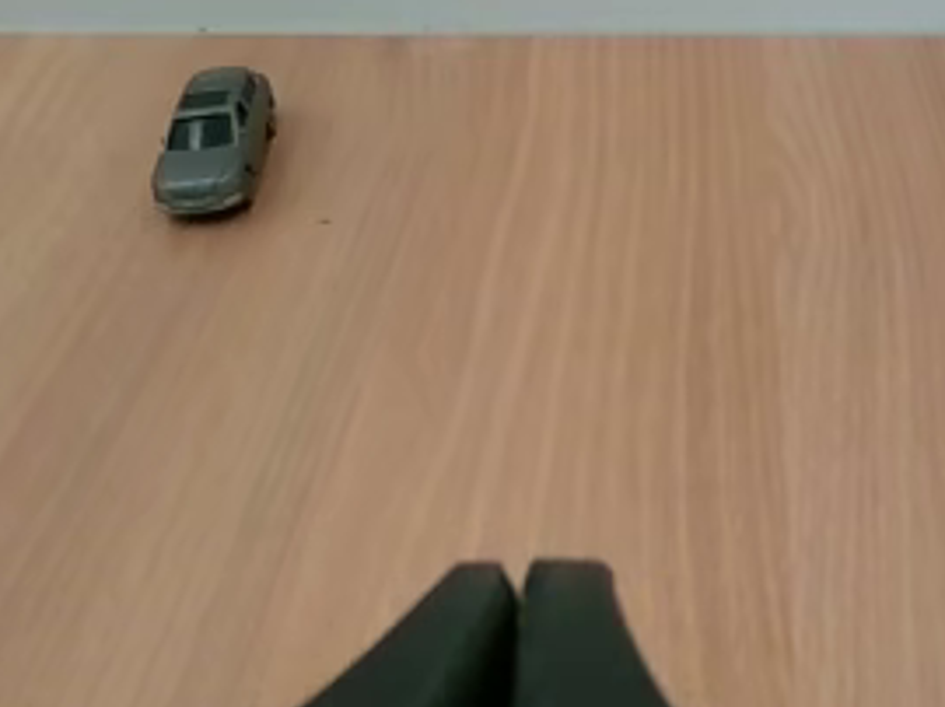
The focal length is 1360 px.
(1) How wide does the car measure?
Solution: 1.1 in
(2) What's the z-distance of the car from the camera?
Solution: 15.6 in
